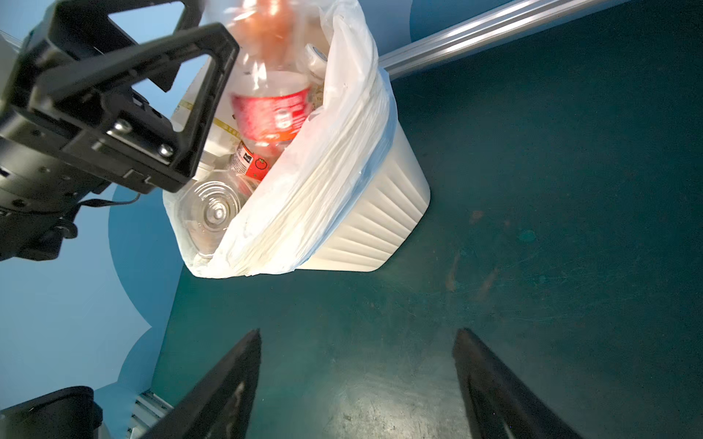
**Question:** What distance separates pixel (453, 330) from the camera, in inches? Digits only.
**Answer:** 13.9

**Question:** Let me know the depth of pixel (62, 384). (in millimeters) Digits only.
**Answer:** 595

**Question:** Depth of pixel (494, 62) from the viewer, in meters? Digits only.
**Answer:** 0.438

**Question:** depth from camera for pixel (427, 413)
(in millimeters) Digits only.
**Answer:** 340

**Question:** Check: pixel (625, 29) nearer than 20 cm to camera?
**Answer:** No

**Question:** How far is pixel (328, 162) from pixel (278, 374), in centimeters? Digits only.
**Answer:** 45.5

